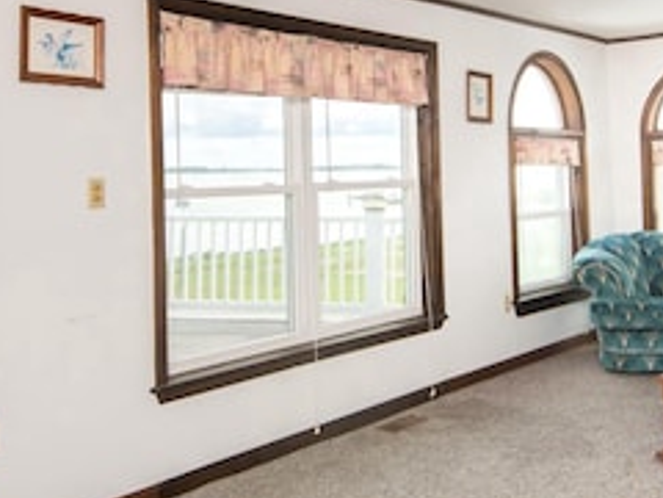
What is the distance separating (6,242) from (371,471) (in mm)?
1846

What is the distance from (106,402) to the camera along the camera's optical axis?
339cm

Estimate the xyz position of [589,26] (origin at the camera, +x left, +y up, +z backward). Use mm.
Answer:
(-1877, 1622, -5813)

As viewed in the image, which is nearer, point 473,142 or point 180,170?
point 180,170

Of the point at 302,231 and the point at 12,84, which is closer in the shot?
the point at 12,84

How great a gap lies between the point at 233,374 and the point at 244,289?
0.61 meters

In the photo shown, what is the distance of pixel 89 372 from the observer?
10.9 feet

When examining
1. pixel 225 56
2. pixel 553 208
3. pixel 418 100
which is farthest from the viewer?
pixel 553 208

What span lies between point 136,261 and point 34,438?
29.5 inches

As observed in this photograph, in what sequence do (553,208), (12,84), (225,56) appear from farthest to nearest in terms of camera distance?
(553,208) → (225,56) → (12,84)

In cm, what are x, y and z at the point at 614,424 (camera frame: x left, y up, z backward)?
(-145, -88, -431)

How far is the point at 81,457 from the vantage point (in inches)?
131

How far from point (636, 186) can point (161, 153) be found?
4.27 meters

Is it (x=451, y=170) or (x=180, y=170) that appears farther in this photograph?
(x=451, y=170)

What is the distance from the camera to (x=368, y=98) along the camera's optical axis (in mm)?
4383

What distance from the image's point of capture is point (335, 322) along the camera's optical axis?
4.44m

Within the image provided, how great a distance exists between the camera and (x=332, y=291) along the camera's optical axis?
4558mm

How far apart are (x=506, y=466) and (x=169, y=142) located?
6.84 ft

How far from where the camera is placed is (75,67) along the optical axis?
3.20 meters

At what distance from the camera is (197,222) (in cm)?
404

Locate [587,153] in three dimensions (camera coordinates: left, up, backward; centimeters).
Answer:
(-196, 74, -623)

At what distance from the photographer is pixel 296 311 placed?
14.1 ft

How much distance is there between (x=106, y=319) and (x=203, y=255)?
85 cm
